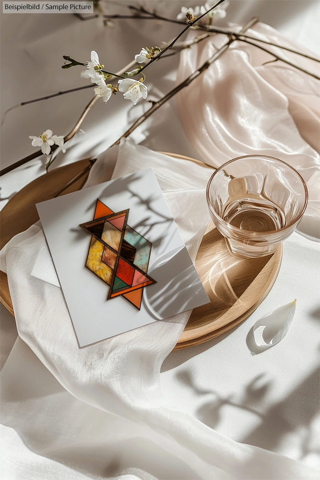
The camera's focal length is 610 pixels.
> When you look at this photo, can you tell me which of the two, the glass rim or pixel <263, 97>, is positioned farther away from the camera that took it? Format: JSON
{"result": "pixel <263, 97>"}
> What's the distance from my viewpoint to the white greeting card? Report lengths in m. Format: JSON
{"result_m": 0.536}
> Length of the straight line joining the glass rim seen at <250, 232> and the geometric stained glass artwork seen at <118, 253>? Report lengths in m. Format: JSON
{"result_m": 0.119}
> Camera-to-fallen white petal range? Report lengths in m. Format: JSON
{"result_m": 0.533}
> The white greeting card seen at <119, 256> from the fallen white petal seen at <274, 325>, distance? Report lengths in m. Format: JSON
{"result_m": 0.148}
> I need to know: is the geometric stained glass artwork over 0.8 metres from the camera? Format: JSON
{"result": false}
